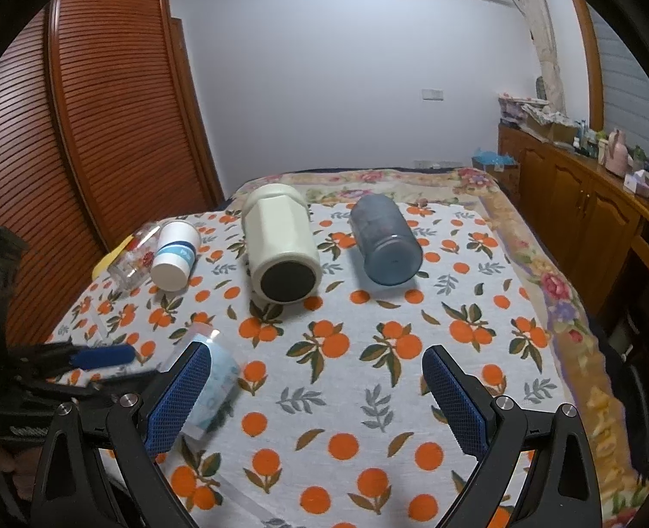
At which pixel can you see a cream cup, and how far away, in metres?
(281, 247), 0.238 metres

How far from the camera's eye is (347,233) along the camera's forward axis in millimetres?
378

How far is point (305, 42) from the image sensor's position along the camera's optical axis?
4.991 ft

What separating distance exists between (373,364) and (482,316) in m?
0.122

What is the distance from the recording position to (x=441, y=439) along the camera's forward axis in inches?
5.68

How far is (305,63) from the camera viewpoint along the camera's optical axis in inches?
64.41

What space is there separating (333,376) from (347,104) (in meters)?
2.117

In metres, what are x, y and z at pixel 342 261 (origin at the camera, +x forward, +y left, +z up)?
(0.326, -0.022, 0.003)

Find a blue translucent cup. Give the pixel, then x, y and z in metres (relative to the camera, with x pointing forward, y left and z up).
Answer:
(386, 241), at (0.249, -0.060, 0.022)

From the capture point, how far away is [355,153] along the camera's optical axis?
206.5 centimetres

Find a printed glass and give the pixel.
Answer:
(135, 258)

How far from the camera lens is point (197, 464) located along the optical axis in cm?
14.0

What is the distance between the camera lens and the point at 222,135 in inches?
81.93

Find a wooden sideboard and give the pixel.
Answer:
(582,200)

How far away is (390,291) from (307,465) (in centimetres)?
19.0

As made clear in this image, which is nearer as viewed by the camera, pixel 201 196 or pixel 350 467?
pixel 350 467

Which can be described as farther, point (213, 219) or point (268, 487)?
point (213, 219)

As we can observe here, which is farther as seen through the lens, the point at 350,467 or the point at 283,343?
the point at 283,343

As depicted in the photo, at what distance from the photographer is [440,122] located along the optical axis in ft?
5.830

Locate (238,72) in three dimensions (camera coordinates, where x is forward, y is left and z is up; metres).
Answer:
(1.708, 0.706, 1.612)

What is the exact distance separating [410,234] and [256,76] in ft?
7.254

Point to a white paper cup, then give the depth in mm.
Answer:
(176, 256), 299 mm
